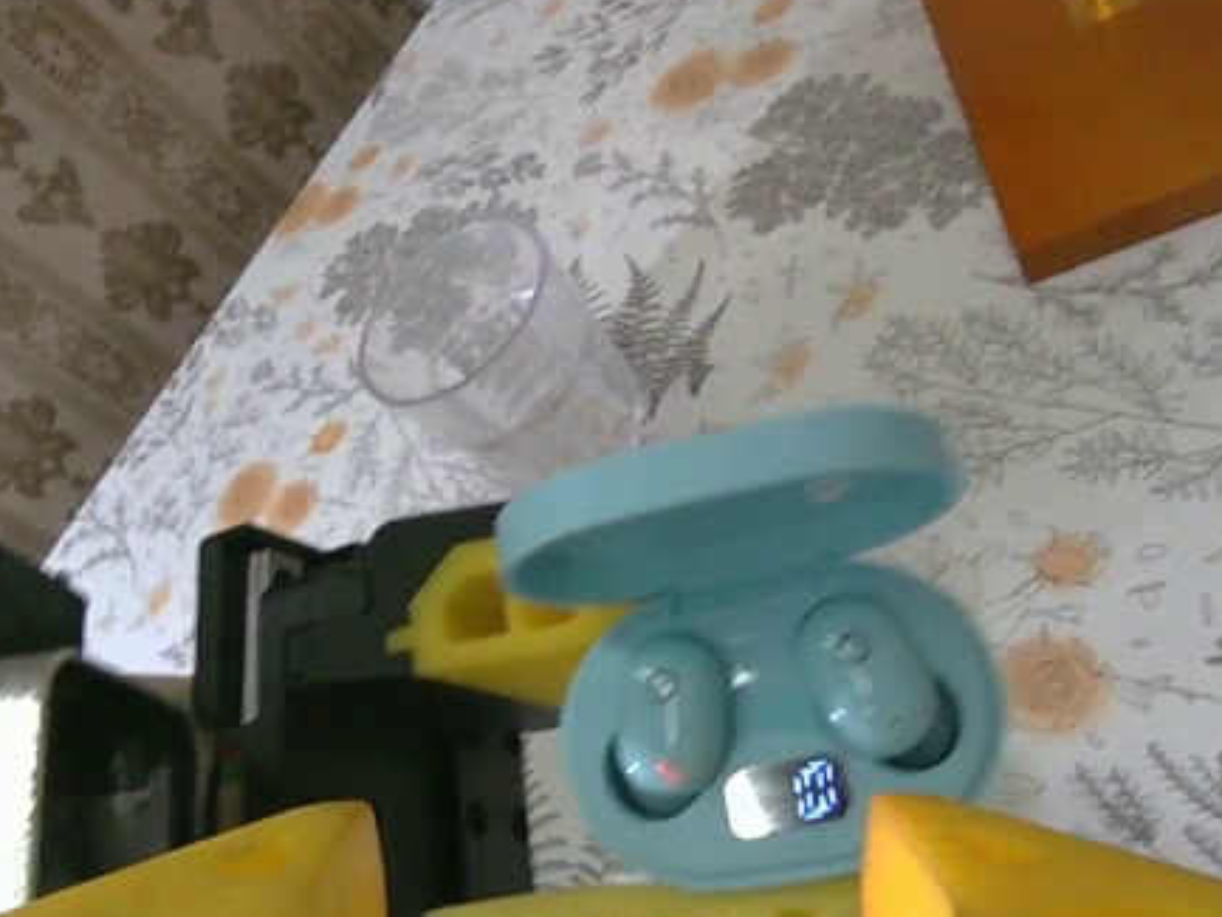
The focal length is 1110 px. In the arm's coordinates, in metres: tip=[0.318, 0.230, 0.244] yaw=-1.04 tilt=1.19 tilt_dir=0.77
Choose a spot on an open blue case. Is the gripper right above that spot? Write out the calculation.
Open blue case: pixel (785, 703)
Going straight down, the gripper lands: below the image
Offset right in the image ≈ -0.001 m
Offset up in the image ≈ 0.032 m
Image right, in the arm's axes = (cos(yaw), sin(yaw)) = (cos(-1.04), sin(-1.04)) = (0.506, -0.862)
Image up, in the arm's axes = (-sin(yaw), cos(yaw)) = (0.862, 0.506)
Move = offset right × image right + offset up × image up = -0.001 × (0.506, -0.862) + 0.032 × (0.862, 0.506) = (0.027, 0.017) m
New position = tip + move = (0.318, 0.230) + (0.027, 0.017) = (0.345, 0.247) m
Distance to move = √(0.027² + 0.017²) = 0.032 m
Lined up (within 0.02 m)? 0.032 ≥ 0.02, so no
